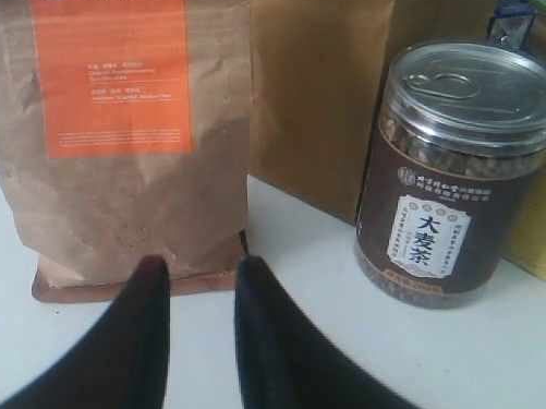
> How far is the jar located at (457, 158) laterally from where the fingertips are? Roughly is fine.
right by 4 in
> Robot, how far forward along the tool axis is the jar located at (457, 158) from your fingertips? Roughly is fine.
4 in
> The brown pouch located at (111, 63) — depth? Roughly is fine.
9 in
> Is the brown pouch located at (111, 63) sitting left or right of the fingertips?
left
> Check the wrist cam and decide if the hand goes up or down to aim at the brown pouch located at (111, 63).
up
